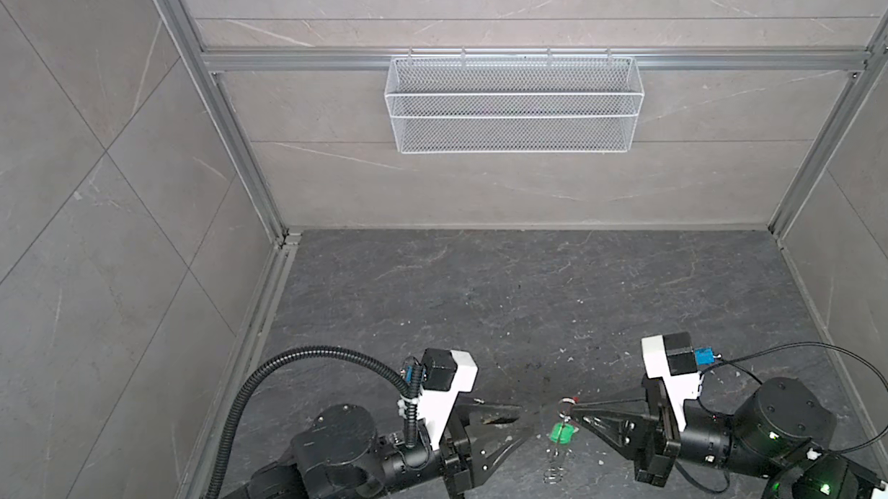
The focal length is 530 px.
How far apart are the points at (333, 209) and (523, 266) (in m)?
0.467
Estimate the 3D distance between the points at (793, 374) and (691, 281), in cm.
26.9
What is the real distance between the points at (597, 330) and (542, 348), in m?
0.121
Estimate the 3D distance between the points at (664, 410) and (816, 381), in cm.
62.4
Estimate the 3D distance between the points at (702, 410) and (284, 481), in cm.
41.2
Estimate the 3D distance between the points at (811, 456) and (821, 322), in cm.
80.1
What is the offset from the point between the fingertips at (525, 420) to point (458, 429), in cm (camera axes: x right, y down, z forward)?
-6.8, -0.6, -5.6
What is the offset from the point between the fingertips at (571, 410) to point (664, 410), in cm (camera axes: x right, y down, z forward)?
9.2, -0.6, -2.1
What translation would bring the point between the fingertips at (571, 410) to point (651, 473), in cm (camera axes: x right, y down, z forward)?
7.4, 5.2, -4.0
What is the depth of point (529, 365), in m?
1.001
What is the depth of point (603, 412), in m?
0.536
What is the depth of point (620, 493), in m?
0.854
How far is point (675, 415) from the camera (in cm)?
50.6
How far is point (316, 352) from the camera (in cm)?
43.2
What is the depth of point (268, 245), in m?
1.254
